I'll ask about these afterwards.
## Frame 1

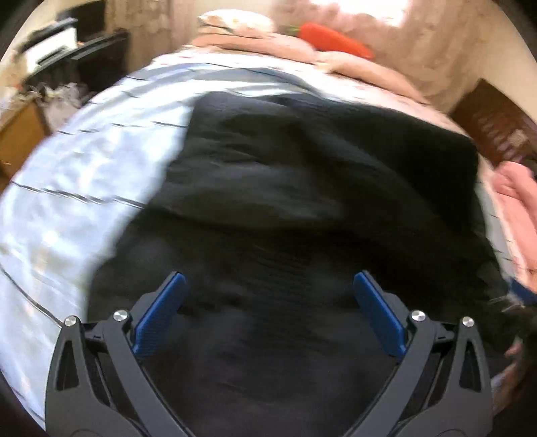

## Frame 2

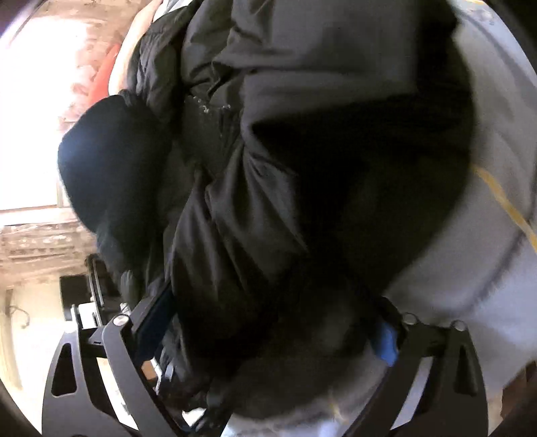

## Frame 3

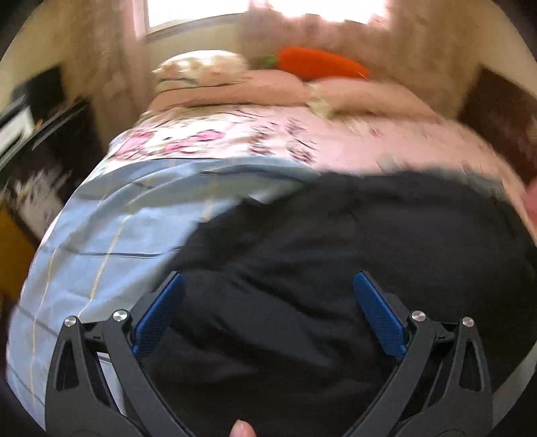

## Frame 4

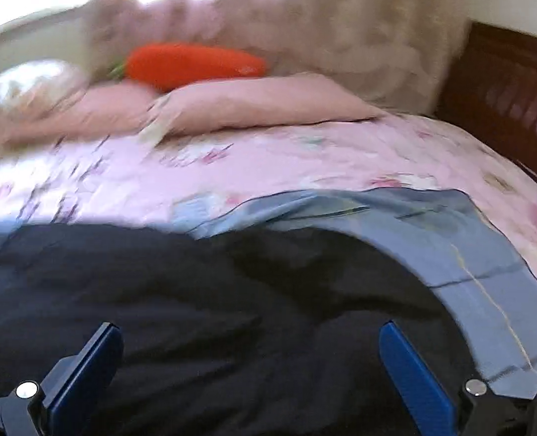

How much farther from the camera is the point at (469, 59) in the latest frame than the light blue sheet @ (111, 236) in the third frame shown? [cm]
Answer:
79.4cm
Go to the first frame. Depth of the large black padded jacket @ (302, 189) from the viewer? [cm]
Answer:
16.8cm
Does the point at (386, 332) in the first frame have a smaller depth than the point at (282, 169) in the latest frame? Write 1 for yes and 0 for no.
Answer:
1
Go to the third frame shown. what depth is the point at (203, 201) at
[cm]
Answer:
31.1cm
